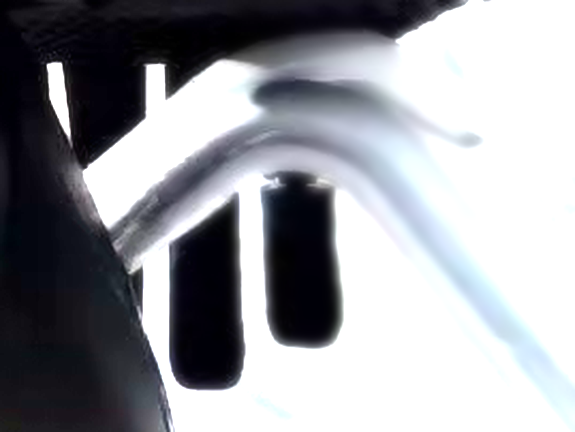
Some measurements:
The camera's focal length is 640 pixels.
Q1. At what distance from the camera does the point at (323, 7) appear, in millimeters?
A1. 68 mm

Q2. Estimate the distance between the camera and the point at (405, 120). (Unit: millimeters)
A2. 88 mm

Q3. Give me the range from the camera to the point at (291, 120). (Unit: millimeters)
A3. 82 mm

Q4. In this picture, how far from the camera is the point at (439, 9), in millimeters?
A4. 73 mm

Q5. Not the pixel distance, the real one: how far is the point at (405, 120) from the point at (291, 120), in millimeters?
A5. 15 mm

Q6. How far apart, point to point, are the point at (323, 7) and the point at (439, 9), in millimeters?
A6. 12 mm

